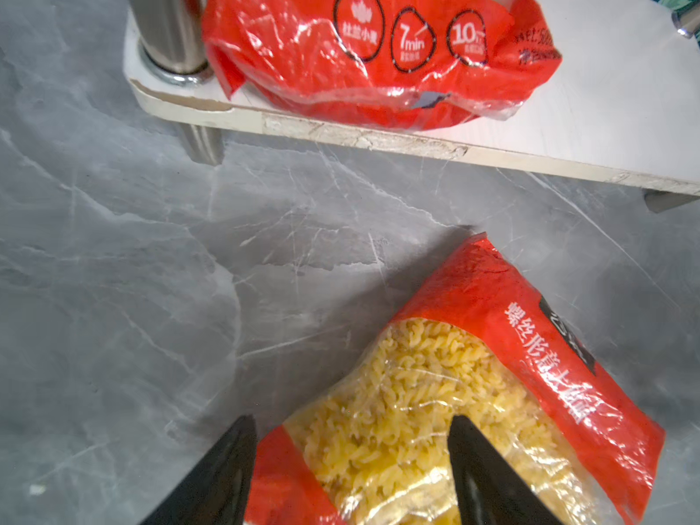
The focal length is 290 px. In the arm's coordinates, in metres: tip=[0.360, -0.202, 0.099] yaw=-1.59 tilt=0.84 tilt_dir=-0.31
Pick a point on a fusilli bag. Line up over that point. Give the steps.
Fusilli bag: pixel (475, 352)
Going straight down, the gripper lands at: (318, 414)
Error right in the image ≈ 0.083 m
Error up in the image ≈ 0.027 m
Image right, in the arm's axes = (cos(yaw), sin(yaw)) = (cos(-1.59), sin(-1.59)) = (-0.019, -1.000)
Image up, in the arm's axes = (-sin(yaw), cos(yaw)) = (1.000, -0.019)
Move = error right × image right + error up × image up = 0.083 × (-0.019, -1.000) + 0.027 × (1.000, -0.019) = (0.025, -0.084) m
New position = tip + move = (0.360, -0.202) + (0.025, -0.084) = (0.385, -0.286) m
Distance to move = √(0.025² + (-0.084)²) = 0.088 m
Lined up already (within 0.02 m)? 0.088 ≥ 0.02, so no
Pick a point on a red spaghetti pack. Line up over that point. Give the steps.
Red spaghetti pack: pixel (393, 64)
Going straight down, the gripper lands at: (318, 414)
Error right in the image ≈ 0.008 m
Error up in the image ≈ 0.121 m
Image right, in the arm's axes = (cos(yaw), sin(yaw)) = (cos(-1.59), sin(-1.59)) = (-0.019, -1.000)
Image up, in the arm's axes = (-sin(yaw), cos(yaw)) = (1.000, -0.019)
Move = error right × image right + error up × image up = 0.008 × (-0.019, -1.000) + 0.121 × (1.000, -0.019) = (0.121, -0.010) m
New position = tip + move = (0.360, -0.202) + (0.121, -0.010) = (0.481, -0.212) m
Distance to move = √(0.121² + (-0.010)²) = 0.121 m
Lined up already (within 0.02 m)? 0.121 ≥ 0.02, so no
